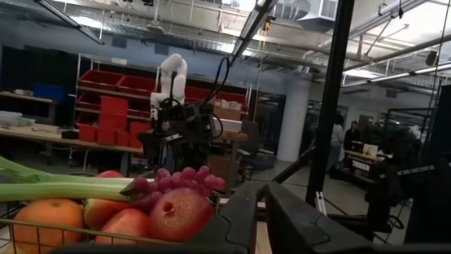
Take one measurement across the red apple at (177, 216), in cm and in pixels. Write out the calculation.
Real span ≈ 6.7 cm
Opposite edges: (156, 238), (199, 195)
Apparent span = √((199 − 156)² + (238 − 195)²) = 61 px
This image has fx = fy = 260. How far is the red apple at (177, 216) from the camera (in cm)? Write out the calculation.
Distance = focal length × real span / apparent span = 260 × 6.7 / 61 = 28.6 cm
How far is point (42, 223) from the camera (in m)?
0.304
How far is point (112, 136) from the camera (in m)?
2.058
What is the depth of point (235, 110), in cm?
304.7
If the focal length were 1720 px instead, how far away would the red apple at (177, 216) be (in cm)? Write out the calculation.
Distance = focal length × real span / apparent span = 1720 × 6.7 / 61 = 188.9 cm
